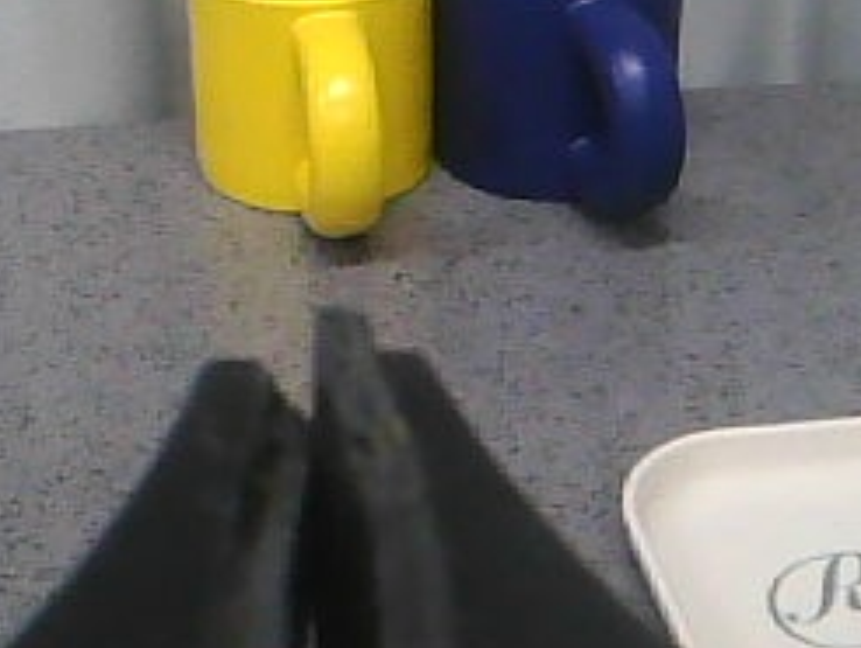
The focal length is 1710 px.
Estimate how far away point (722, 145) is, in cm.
64.2
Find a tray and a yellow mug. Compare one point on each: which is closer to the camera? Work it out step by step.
Tray: pixel (796, 544), depth: about 42.8 cm
Yellow mug: pixel (313, 8), depth: about 57.1 cm
Comparison: 42.8 < 57.1
Closer to the camera: tray
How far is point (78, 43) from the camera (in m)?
0.673
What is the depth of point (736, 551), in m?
0.426
